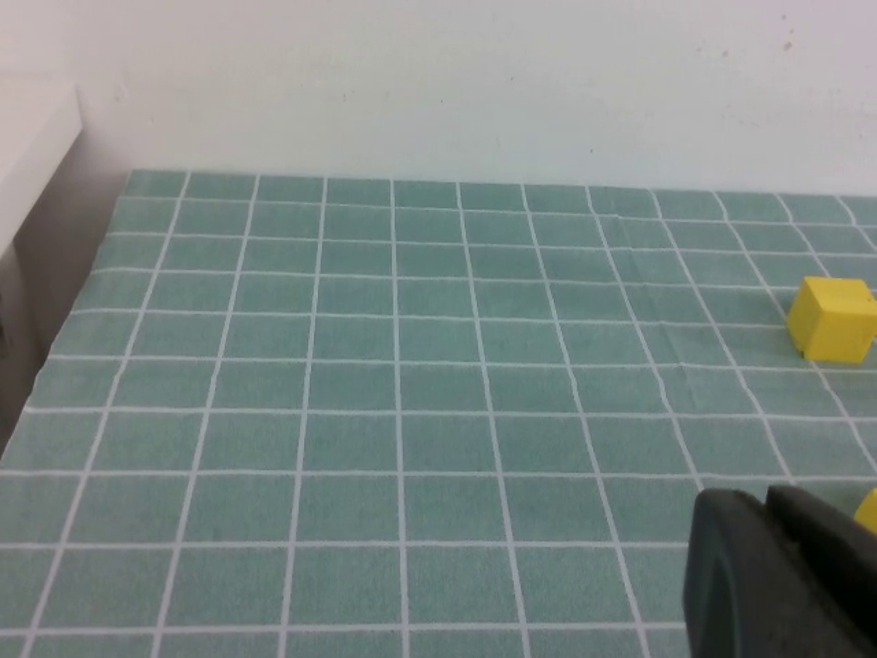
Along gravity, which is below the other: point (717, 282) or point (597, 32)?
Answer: point (717, 282)
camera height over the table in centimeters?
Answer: 31.2 cm
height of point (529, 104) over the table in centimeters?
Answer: 6.4 cm
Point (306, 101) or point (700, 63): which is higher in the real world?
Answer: point (700, 63)
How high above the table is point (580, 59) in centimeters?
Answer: 9.9 cm
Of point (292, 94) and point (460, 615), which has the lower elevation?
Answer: point (460, 615)
